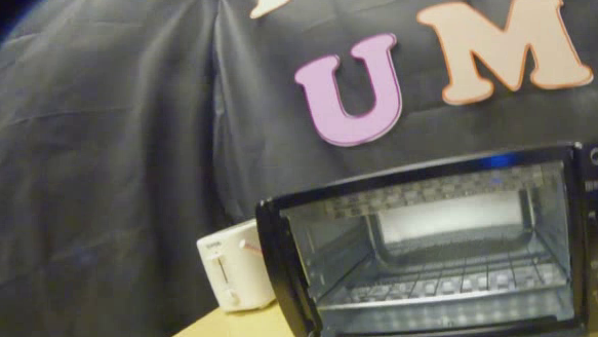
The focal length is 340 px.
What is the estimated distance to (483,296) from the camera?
0.265 meters

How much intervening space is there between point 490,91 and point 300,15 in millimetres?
643

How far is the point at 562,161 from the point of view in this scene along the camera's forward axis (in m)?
0.199

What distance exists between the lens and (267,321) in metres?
0.523

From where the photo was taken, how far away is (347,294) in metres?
0.345

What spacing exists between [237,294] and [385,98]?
603 millimetres

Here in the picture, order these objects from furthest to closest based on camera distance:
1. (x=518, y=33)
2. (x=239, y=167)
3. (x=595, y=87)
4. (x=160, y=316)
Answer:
(x=239, y=167) → (x=160, y=316) → (x=518, y=33) → (x=595, y=87)

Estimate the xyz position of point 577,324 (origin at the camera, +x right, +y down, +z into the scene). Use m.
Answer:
(0.232, 0.146, 0.181)

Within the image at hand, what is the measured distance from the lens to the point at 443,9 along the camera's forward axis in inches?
27.66

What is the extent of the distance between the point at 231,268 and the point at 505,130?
0.658 metres

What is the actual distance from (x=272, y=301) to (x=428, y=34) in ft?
2.515

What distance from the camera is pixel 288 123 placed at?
982 millimetres

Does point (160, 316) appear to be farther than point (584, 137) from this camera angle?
Yes

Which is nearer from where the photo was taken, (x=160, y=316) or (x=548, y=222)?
(x=548, y=222)

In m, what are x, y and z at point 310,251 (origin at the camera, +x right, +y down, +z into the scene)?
(0.010, 0.098, 0.345)

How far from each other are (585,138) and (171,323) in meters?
1.175

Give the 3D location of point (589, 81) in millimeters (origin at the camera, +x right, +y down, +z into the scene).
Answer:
(585, -280, 524)

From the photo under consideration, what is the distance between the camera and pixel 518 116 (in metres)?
0.625

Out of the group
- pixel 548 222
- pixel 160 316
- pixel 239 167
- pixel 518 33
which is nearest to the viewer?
pixel 548 222

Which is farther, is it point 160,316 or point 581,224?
point 160,316

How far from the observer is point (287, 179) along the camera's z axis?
39.04 inches

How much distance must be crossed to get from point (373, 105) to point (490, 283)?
2.058ft

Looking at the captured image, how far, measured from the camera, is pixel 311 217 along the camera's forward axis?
1.082 ft
